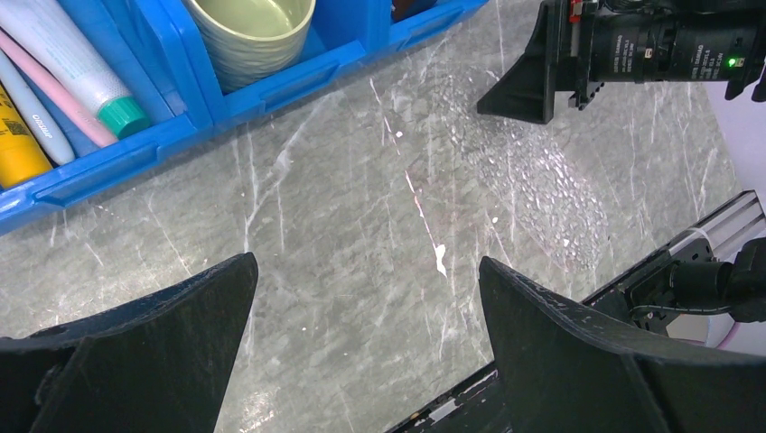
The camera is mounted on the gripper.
1. Do you know how far the fingertips are from the blue bin at 352,23 in cm?
around 25.3 centimetres
2. How much do the fingers need to go left or right to get in line with the yellow tube in cm?
22.3 centimetres to the left
3. Compute the lateral displacement of the pink toothbrush from the center of the fingertips. (in cm)
20.8 centimetres to the left
